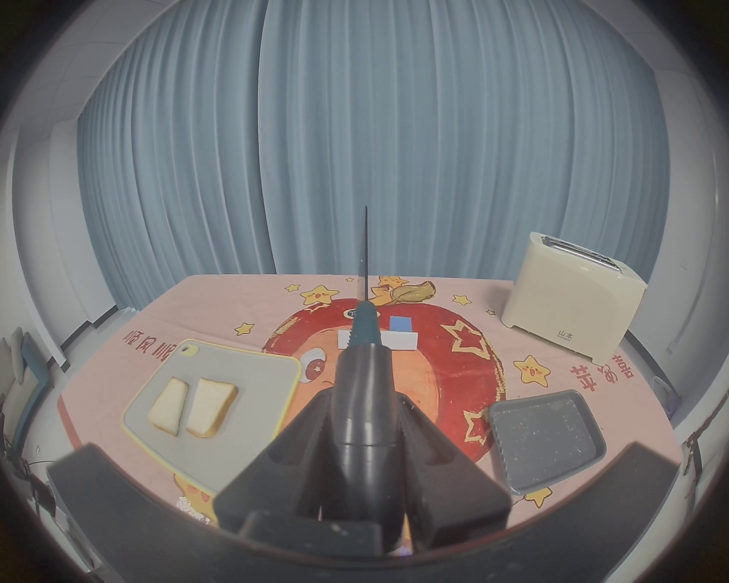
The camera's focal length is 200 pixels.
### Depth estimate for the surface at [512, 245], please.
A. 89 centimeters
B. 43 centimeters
A. 89 centimeters

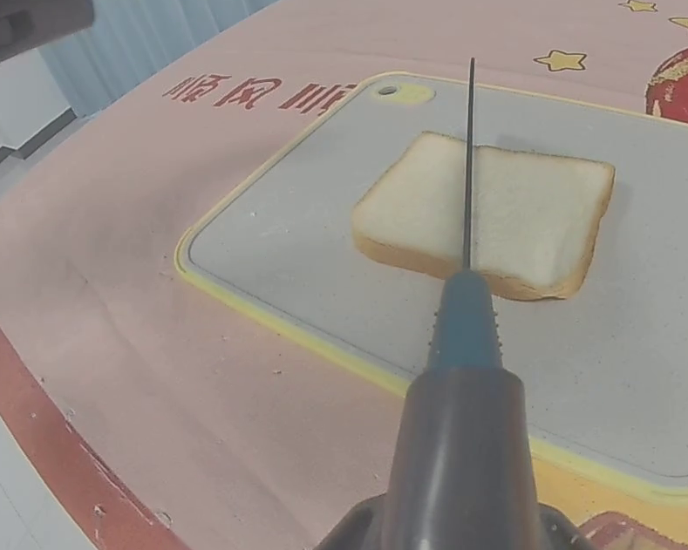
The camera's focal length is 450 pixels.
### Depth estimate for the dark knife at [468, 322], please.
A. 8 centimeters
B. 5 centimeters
A. 8 centimeters

